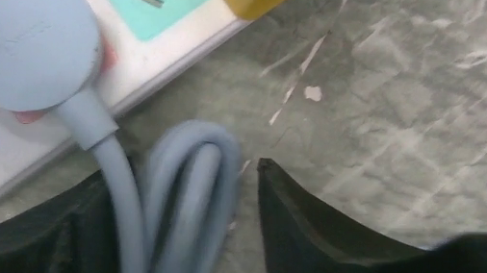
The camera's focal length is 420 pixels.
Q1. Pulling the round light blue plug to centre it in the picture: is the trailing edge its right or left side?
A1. Left.

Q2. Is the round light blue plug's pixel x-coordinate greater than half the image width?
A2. No.

